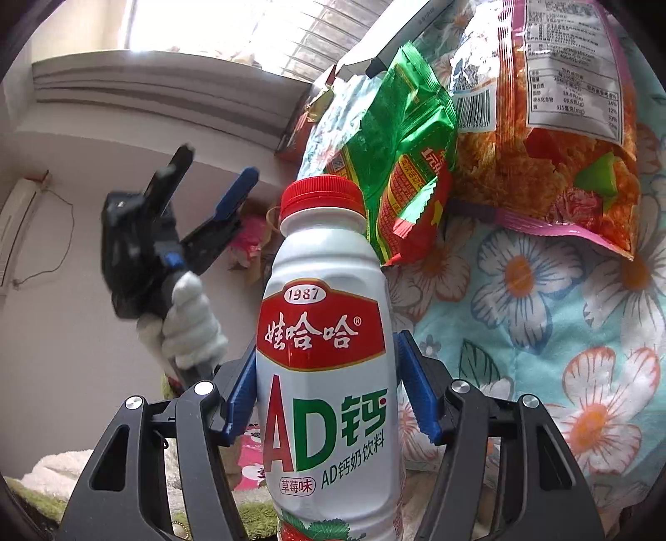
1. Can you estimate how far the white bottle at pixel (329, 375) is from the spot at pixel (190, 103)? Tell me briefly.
Close to 1.562m.
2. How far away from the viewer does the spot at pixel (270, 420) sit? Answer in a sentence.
The depth is 0.079m.
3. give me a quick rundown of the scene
A gripper with blue pads is around a white drink bottle in the foreground, with snack packets on a blue floral cloth to the right. Another black gripper, with a white-gloved hand by it, is on the left in front of a pale wall. There's a bright window at the top.
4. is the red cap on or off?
The red cap is on.
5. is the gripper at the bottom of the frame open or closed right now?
It's partly open, with its blue-padded fingers on either side of a bottle.
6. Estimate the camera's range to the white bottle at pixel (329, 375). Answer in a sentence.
I'd estimate 0.079m.
